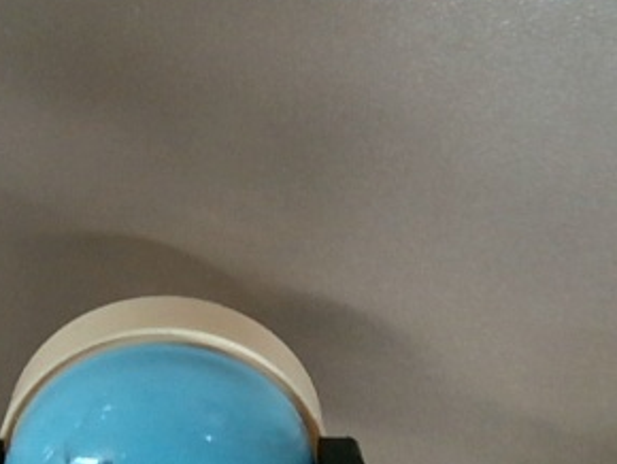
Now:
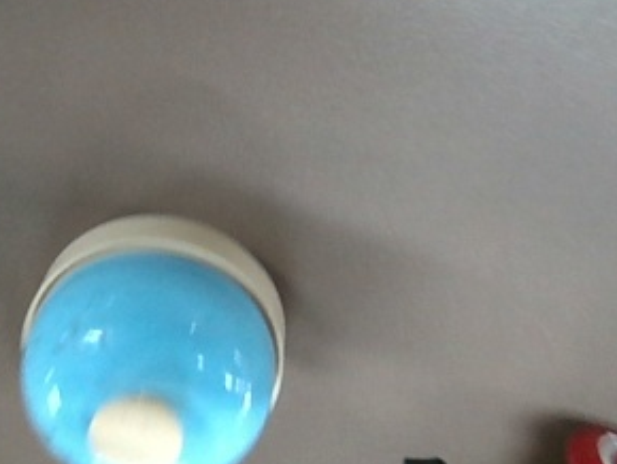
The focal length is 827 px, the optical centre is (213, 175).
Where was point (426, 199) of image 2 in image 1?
[551, 112]
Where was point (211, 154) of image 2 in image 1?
[314, 72]
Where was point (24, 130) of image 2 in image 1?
[110, 55]
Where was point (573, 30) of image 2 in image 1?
out of view
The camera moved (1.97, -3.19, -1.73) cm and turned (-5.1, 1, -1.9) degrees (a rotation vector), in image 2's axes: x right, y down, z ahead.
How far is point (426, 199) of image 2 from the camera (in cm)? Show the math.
Match in image 1: (551, 112)
Lens distortion: small
Corrected for the turn = (551, 112) rotated by (5.1, -1, 1.9) degrees = (541, 49)
Shift in y = 49 - 199 = -150 px
Pixels from centre = 49 - 175 = -126 px
Depth = (focal length · move down - pixels from centre · move ahead) / shift = (827 · (-3.19) - (-126) · (-1.73)) / (-150) = (-2638.13 - 217.98) / (-150) = -2856.11 / (-150) = 19.0 cm
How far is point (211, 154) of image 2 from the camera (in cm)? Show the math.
Match in image 1: (314, 72)
Lens distortion: small
Corrected for the turn = (314, 72) rotated by (5.1, -1, 1.9) degrees = (305, 0)
Shift in y = 0 - 154 = -154 px
Pixels from centre = 0 - 175 = -175 px
Depth = (focal length · move down - pixels from centre · move ahead) / shift = (827 · (-3.19) - (-175) · (-1.73)) / (-154) = (-2638.13 - 302.75) / (-154) = -2940.88 / (-154) = 19.1 cm
